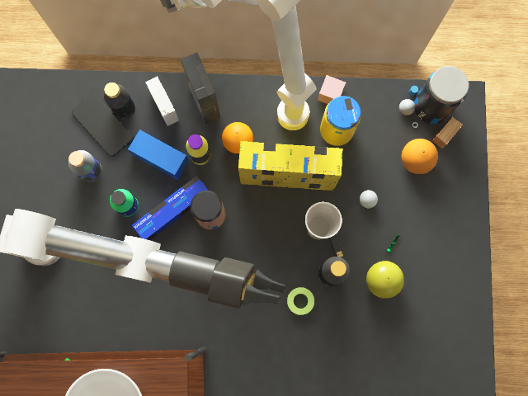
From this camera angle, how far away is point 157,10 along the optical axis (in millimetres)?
1945

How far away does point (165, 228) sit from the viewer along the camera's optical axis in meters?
1.46

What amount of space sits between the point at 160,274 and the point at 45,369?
0.807ft

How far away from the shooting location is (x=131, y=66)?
90.03 inches

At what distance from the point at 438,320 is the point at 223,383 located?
0.48 m

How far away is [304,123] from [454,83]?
33.3cm

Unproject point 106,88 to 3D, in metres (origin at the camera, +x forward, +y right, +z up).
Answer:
(1.383, -0.333, 0.230)

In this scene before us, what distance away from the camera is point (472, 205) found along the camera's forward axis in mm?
1469

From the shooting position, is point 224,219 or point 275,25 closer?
point 275,25

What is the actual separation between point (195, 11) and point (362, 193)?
2.792 ft

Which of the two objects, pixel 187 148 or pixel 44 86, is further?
pixel 44 86

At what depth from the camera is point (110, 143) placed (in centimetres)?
148.5

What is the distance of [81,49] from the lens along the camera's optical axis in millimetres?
2253

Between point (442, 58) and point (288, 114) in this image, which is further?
point (442, 58)

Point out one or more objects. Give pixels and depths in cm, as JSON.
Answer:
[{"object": "bottle", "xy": [85, 166], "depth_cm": 138.6}, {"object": "box", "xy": [289, 166], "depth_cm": 132.5}]

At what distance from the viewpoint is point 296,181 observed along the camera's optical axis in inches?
55.19

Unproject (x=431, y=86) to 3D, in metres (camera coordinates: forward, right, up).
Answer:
(1.367, 0.348, 0.233)

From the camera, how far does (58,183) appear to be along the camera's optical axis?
1.48 m
